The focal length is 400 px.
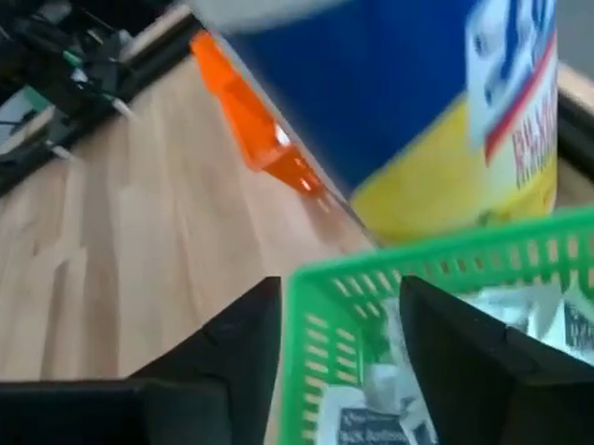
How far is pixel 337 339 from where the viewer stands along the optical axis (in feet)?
0.634

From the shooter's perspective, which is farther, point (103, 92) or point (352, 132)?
point (103, 92)

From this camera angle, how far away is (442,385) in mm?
79

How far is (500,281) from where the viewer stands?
173 millimetres

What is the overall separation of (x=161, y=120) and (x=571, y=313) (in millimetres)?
440

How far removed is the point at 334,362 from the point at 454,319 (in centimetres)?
11.9

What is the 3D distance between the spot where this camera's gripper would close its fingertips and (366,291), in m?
0.087

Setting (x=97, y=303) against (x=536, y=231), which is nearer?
(x=536, y=231)

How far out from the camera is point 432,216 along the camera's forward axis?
0.517ft

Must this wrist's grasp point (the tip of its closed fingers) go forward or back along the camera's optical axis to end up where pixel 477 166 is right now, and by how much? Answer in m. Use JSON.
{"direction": "forward", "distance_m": 0.027}

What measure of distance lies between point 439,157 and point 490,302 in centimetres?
7.8

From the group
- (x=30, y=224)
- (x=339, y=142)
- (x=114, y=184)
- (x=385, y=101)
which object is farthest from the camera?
(x=30, y=224)

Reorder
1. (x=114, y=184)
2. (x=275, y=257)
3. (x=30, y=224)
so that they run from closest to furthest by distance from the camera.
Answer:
1. (x=275, y=257)
2. (x=114, y=184)
3. (x=30, y=224)

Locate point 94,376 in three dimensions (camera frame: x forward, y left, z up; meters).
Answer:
(0.304, 0.152, -0.116)

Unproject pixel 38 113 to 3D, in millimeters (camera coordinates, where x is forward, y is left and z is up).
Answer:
(707, 452, 192)

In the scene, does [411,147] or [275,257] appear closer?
[411,147]

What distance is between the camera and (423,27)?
0.308 ft

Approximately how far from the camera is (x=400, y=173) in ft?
0.453

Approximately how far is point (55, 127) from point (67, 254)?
9.25 inches

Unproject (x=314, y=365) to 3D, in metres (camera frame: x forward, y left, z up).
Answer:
(0.180, -0.008, -0.064)

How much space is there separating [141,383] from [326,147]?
0.114 meters

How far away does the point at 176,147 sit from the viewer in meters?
0.421

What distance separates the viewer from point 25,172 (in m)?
0.568

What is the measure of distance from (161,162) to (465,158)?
35.0 cm

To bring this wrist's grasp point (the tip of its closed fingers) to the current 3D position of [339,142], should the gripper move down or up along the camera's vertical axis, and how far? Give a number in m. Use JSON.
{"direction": "up", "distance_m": 0.045}

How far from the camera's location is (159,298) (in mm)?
314

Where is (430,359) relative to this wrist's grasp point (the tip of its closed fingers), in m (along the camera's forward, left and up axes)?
(-0.025, -0.015, -0.011)
